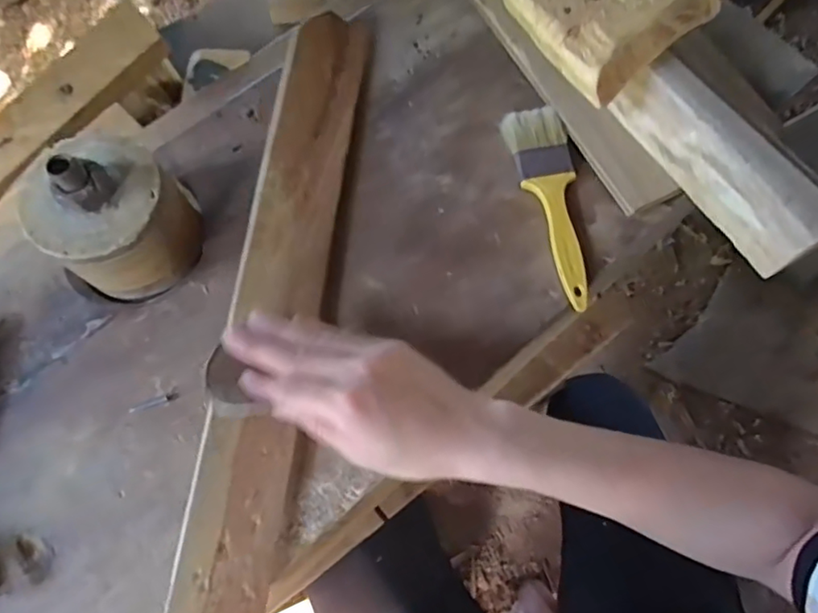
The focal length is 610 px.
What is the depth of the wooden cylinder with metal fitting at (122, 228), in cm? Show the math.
Opposite edges: (38, 160), (189, 273)
Physical span parallel to the image plane ≈ 14.1 cm
Span in the image = √((189 − 38)² + (273 − 160)²) = 189 px
Distance = focal length × physical span / span in the image = 610 × 14.1 / 189 = 45.5 cm
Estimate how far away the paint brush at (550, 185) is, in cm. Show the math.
Opposite edges: (511, 112), (587, 308)
Physical span parallel to the image plane ≈ 17.1 cm
Span in the image = √((587 − 511)² + (308 − 112)²) = 210 px
Distance = focal length × physical span / span in the image = 610 × 17.1 / 210 = 49.7 cm
